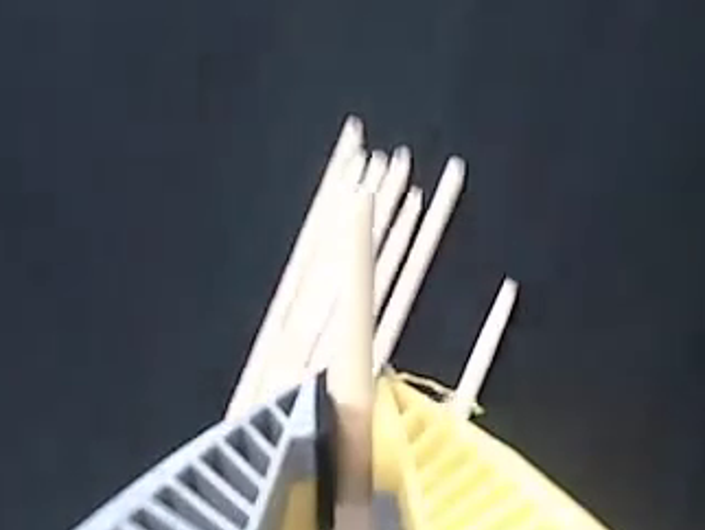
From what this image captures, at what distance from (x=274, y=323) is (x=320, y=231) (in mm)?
31

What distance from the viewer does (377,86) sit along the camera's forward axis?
1.012 ft

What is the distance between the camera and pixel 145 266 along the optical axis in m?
0.311

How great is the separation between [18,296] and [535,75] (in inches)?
6.88

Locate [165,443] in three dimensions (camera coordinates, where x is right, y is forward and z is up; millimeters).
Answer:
(-55, 297, -53)

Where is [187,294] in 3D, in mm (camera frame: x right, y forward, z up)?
(-51, 307, -9)

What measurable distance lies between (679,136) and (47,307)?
19.9 centimetres

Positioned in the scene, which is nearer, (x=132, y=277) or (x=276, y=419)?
(x=276, y=419)

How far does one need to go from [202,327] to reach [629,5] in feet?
0.532

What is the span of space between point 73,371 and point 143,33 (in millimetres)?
111

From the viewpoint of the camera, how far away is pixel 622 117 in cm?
29.2

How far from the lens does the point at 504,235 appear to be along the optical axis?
0.291 meters

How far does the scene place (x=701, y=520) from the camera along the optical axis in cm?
26.5

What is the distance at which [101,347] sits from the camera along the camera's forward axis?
1.010ft

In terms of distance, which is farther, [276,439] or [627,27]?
[627,27]

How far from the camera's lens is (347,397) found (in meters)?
0.131

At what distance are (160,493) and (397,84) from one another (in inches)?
8.62

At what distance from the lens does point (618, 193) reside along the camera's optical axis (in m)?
0.287

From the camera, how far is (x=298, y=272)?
0.983 ft

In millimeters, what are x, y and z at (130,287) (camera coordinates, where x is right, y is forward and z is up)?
(-69, 310, -7)
